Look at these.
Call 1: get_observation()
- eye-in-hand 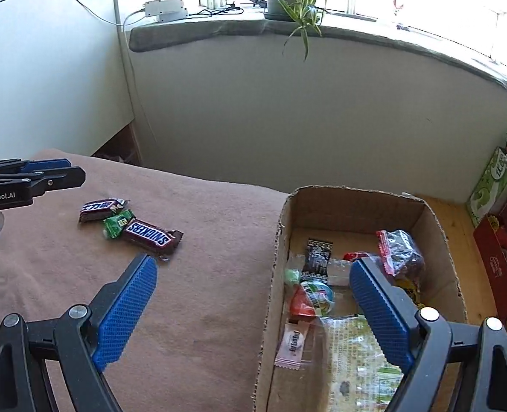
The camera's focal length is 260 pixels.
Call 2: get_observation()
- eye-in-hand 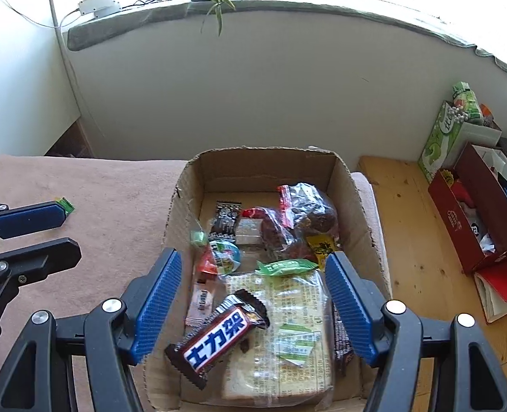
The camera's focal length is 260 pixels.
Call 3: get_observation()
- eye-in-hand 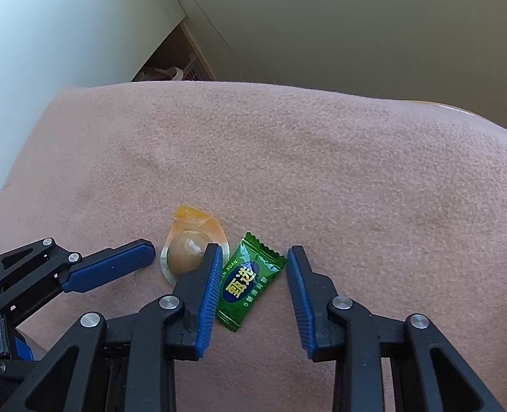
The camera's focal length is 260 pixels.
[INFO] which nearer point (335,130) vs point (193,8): point (335,130)
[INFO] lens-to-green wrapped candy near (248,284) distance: 12 cm
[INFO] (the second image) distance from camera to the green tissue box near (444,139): 59 cm
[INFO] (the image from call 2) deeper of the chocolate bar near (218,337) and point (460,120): point (460,120)
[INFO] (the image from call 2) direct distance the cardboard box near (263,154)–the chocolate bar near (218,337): 20 cm
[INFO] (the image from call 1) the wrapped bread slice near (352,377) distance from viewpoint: 16 cm
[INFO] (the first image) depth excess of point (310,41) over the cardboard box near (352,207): 23 cm
